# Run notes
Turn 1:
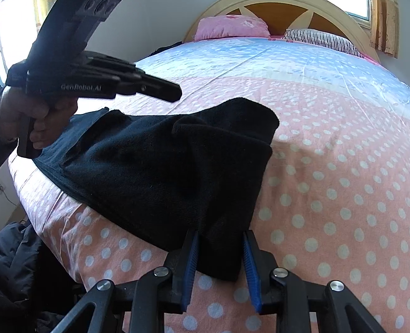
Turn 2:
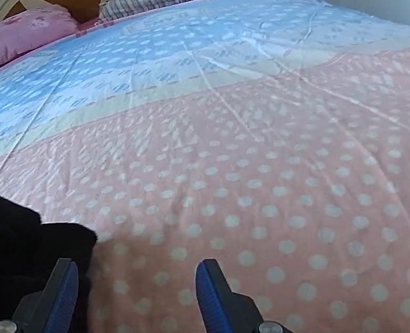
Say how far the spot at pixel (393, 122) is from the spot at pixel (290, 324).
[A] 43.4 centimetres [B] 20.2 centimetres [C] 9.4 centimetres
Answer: B
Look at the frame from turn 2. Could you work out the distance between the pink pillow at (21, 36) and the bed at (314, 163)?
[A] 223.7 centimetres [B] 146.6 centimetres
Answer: B
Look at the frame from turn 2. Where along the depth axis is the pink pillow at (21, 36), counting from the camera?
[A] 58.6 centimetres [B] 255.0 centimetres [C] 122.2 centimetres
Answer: C
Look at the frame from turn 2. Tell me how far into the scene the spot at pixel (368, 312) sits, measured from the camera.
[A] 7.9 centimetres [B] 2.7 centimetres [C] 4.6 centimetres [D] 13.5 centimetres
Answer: D
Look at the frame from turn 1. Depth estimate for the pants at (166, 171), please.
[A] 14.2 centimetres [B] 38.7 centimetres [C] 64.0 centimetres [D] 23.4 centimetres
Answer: A
